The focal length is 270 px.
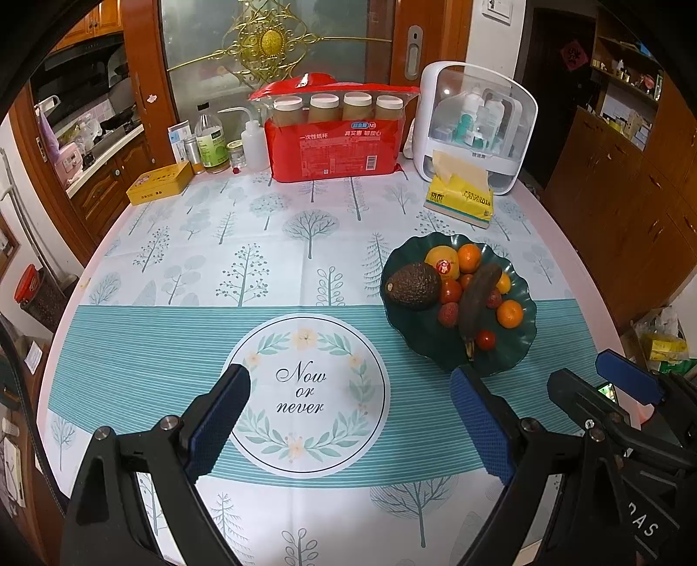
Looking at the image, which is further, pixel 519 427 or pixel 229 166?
pixel 229 166

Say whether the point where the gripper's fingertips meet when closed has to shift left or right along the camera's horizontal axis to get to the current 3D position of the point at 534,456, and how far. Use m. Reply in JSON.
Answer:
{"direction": "right", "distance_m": 0.053}

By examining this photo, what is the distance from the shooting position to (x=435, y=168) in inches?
18.30

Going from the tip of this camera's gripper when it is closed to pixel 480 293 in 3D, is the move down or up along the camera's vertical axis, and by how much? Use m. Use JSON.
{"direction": "up", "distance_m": 0.037}

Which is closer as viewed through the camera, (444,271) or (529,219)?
(444,271)

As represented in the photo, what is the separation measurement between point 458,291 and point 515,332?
0.106m

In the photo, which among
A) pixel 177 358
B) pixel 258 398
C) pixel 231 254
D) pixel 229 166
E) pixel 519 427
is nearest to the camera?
pixel 519 427

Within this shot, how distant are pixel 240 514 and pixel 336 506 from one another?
4.10 inches

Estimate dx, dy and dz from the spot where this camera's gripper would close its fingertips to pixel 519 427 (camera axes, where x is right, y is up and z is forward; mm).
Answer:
(55, -7, -66)

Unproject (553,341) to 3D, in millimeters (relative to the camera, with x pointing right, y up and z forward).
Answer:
(322, -72, 321)

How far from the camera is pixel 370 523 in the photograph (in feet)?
0.653

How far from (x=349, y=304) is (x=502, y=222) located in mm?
385

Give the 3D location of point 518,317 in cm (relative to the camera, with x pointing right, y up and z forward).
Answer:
(23.1, -3.0, 30.8)

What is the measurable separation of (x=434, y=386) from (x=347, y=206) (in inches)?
13.86

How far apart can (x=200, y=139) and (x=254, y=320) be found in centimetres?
49.8

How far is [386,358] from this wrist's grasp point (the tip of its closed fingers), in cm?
19.3

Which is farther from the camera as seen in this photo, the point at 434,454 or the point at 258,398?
the point at 258,398

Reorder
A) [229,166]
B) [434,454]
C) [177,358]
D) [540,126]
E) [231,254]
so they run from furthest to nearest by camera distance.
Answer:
[540,126], [229,166], [231,254], [177,358], [434,454]

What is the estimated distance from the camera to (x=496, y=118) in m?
0.425

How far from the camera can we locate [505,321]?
0.316m

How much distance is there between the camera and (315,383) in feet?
0.958

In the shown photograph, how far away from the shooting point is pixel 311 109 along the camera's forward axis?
409mm

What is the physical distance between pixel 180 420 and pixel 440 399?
280 mm

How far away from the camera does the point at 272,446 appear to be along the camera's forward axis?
24.7cm

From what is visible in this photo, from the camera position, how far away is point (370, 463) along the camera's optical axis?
24.0cm

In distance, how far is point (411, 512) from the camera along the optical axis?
0.205 m

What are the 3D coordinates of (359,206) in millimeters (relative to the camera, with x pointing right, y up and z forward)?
(23, 167, 488)
